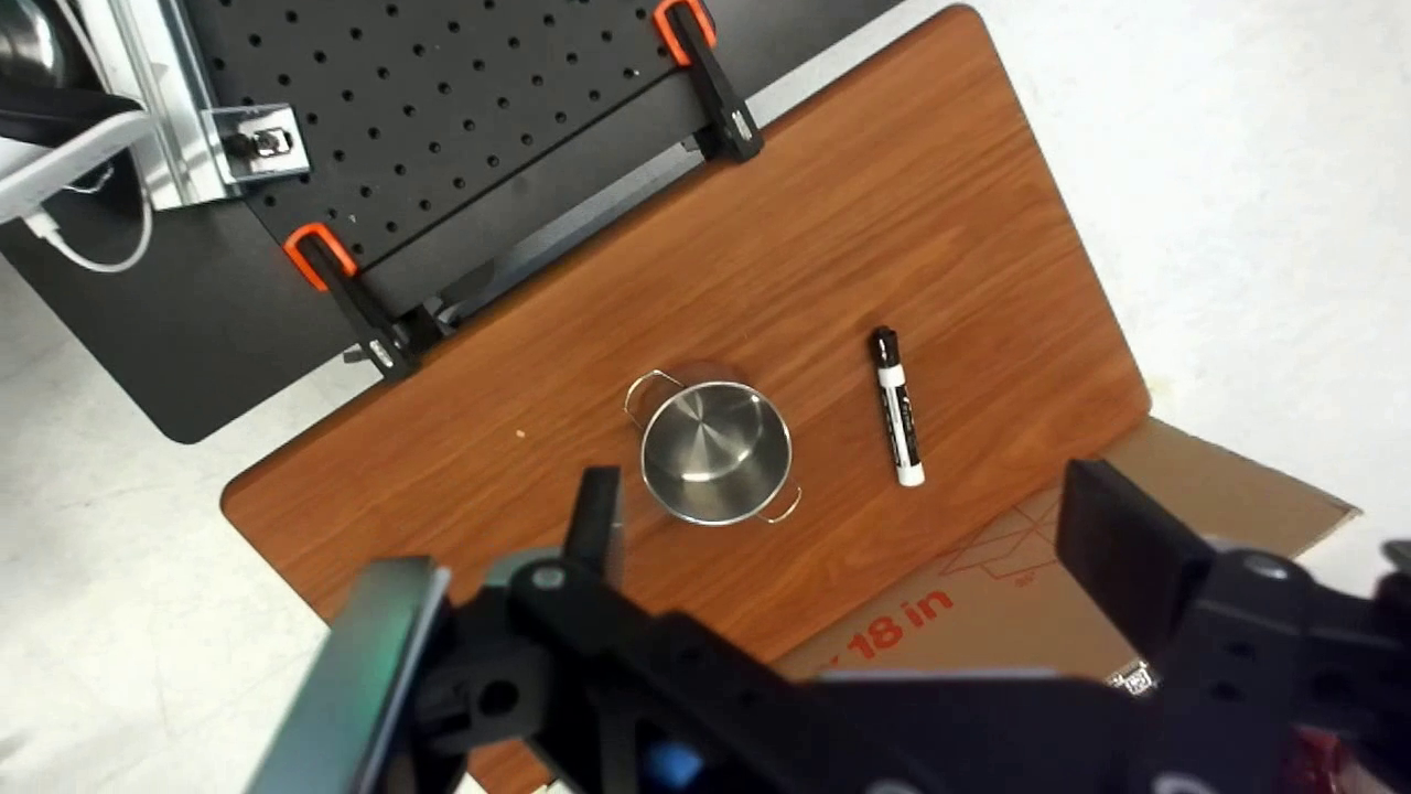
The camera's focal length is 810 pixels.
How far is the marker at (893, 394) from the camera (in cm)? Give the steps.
Physical size ≈ 12.4 cm
Edge pixels: (880, 326), (912, 487)
Apparent size = sqrt((912 - 880)^2 + (487 - 326)^2) = 164 px
Distance = focal length * physical size / apparent size = 810 * 12.4 / 164 = 61.2 cm
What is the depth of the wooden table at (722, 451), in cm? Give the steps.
Physical size ≈ 33.8 cm
Edge pixels: (588, 245), (833, 622)
Apparent size = sqrt((833 - 588)^2 + (622 - 245)^2) = 450 px
Distance = focal length * physical size / apparent size = 810 * 33.8 / 450 = 60.8 cm
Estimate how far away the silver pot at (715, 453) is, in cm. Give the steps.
Physical size ≈ 10.0 cm
Edge pixels: (698, 381), (729, 523)
Apparent size = sqrt((729 - 698)^2 + (523 - 381)^2) = 145 px
Distance = focal length * physical size / apparent size = 810 * 10.0 / 145 = 55.9 cm
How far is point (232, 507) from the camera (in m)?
0.534
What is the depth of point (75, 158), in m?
0.381
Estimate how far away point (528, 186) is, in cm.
53.4
